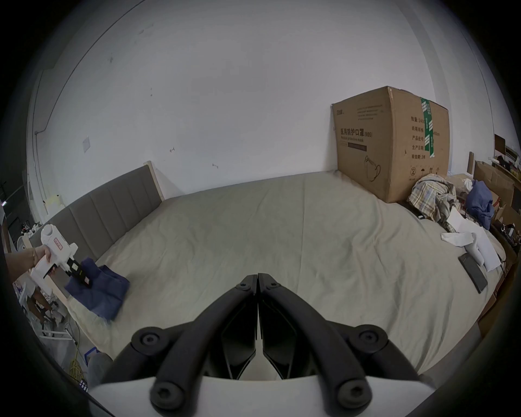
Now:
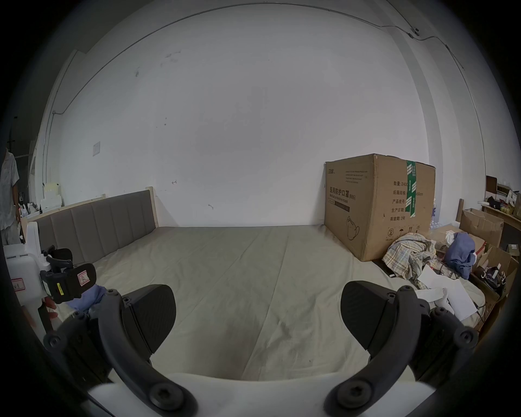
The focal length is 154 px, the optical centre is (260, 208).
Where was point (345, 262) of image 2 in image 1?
[371, 204]
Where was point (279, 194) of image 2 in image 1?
[287, 142]
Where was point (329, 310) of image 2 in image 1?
[368, 255]
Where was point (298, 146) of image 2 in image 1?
[300, 89]
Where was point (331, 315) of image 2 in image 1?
[371, 259]
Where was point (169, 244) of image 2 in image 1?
[177, 213]
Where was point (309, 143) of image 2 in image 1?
[311, 86]
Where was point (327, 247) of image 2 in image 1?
[348, 190]
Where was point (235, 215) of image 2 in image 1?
[243, 170]
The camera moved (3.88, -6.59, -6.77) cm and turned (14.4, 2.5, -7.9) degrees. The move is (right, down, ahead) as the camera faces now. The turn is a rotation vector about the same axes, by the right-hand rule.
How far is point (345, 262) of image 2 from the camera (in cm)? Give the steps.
Match in image 1: (371, 204)
Lens distortion: too large to triangulate
Estimated depth ≈ 60.5 cm
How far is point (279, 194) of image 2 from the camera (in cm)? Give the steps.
Match in image 1: (287, 142)
Lens distortion: too large to triangulate
Estimated depth ≈ 113.5 cm
